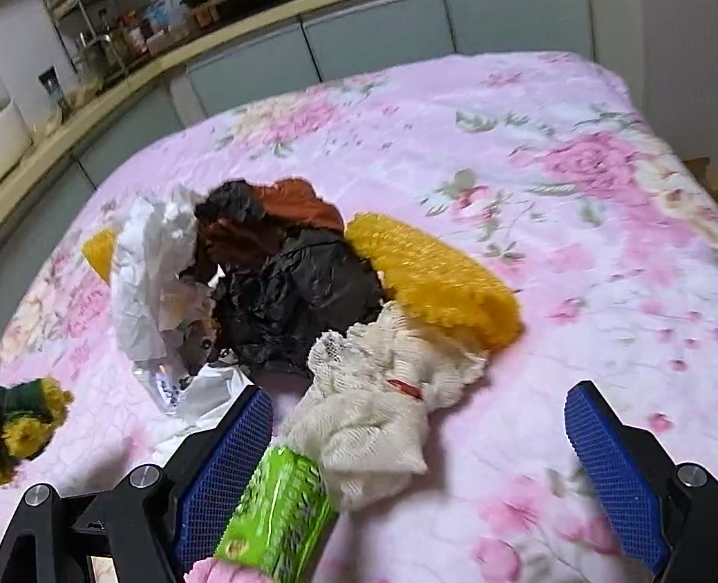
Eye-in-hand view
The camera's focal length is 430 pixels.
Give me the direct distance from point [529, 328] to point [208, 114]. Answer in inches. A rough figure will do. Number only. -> 47
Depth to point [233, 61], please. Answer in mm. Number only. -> 995
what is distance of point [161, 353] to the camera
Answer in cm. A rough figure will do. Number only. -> 18
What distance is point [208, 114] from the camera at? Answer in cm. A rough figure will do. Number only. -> 111
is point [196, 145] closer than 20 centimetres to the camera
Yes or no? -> no
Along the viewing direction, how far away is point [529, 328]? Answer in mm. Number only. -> 172
